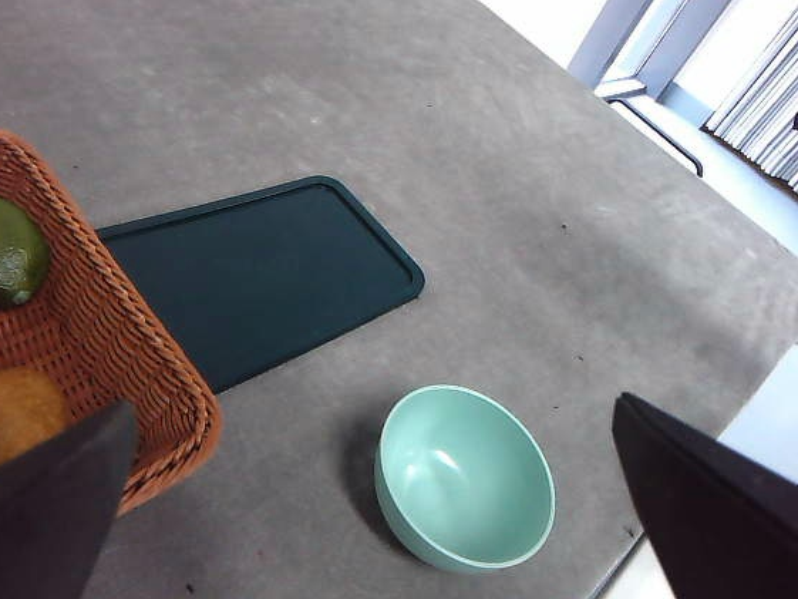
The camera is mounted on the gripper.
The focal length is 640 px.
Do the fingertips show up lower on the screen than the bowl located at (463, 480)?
No.

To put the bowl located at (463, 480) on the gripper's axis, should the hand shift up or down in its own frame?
It's down.

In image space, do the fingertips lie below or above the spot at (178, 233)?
The fingertips appear below the spot at (178, 233) in the picture.

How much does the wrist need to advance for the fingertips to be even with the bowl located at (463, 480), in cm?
Roughly 26.7cm ahead of the tips.

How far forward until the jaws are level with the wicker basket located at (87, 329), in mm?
Still 262mm.

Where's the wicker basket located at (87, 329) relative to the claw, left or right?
Confirmed: left.

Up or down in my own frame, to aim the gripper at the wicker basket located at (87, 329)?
It's down in the gripper's frame.

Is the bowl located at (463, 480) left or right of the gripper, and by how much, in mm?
59mm to the right, roughly.

